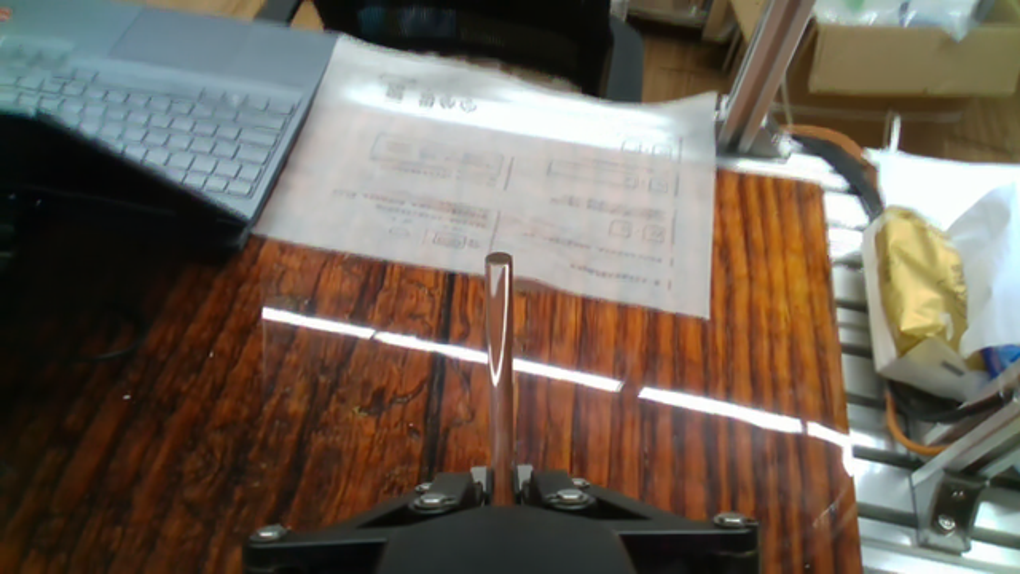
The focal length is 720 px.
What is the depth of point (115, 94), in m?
0.594
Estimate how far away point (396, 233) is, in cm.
54.8
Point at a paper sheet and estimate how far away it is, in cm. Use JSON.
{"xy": [455, 165], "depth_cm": 59.5}
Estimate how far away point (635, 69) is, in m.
1.050
